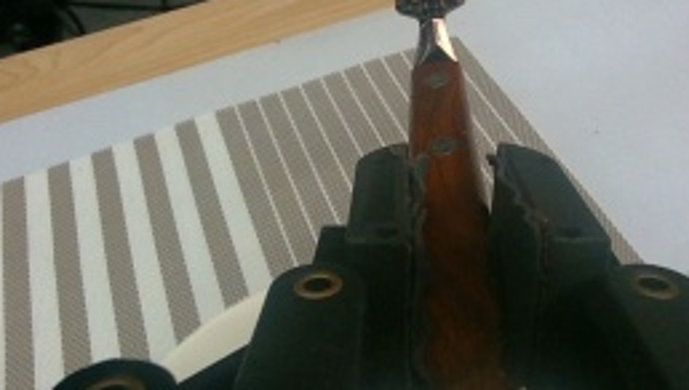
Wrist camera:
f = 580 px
**Question:** Locate the striped placemat and estimate the distance from the camera (inches).
**Answer:** <164, 188>, 11.8 inches

**Question:** Report the depth value at pixel <543, 46>. (in inches)
**Answer:** 13.1 inches

